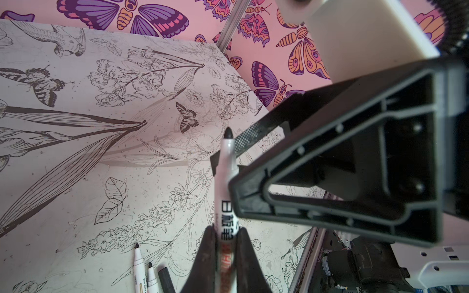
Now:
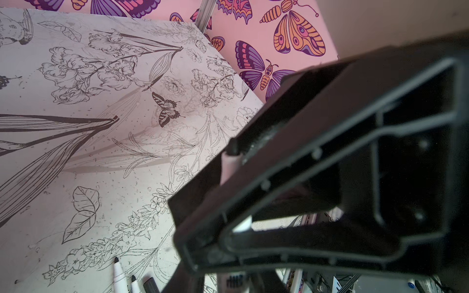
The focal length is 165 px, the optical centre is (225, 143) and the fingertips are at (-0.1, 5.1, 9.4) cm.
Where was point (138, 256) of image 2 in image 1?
[155, 246]
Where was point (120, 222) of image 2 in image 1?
[142, 213]
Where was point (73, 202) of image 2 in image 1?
[105, 190]
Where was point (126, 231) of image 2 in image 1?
[147, 222]
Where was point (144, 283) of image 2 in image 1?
[158, 271]
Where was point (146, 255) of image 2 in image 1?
[162, 246]
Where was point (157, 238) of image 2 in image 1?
[172, 232]
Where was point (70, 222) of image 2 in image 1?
[101, 206]
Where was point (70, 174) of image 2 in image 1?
[104, 166]
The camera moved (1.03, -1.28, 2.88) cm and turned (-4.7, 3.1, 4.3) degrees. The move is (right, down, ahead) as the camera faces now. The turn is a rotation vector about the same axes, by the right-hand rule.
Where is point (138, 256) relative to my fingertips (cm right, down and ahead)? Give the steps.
Match in image 1: (155, 246)
Lens distortion: small
Without the rotation = (155, 246) rotated by (4.7, -3.1, -4.3) degrees = (155, 235)
Parallax in y = 235 − 256 = -21 px
Pixels from centre = 235 − 143 = 92 px
Depth = (focal length × move down − pixels from centre × move ahead) ÷ parallax = (165 × (-1.28) − 92 × 2.88) ÷ (-21) = (-211.2 − 264.96) ÷ (-21) = -476.16 ÷ (-21) = 22.7 cm
Right of the camera ≈ -12.0 cm
Down from the camera ≈ 14.6 cm
Offset = (right, down, depth) − fingertips = (-12.0, 14.6, 22.7) − (-0.1, 5.1, 9.4) = (-11.9, 9.5, 13.3) cm
Between the fingers? no
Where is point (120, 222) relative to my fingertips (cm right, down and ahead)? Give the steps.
Match in image 1: (142, 213)
Lens distortion: small
Without the rotation = (142, 213) rotated by (4.7, -3.1, -4.3) degrees = (138, 205)
Parallax in x = 138 − 120 = 18 px
Pixels from centre = 138 − 225 = -87 px
Depth = (focal length × move right − pixels from centre × move ahead) ÷ parallax = (165 × 1.03 − (-87) × 2.88) ÷ 18 = (169.95 − (-250.56)) ÷ 18 = 420.51 ÷ 18 = 23.4 cm
Right of the camera ≈ -14.8 cm
Down from the camera ≈ 10.5 cm
Offset = (right, down, depth) − fingertips = (-14.8, 10.5, 23.4) − (-0.1, 5.1, 9.4) = (-14.7, 5.4, 14.0) cm
Between the fingers? no
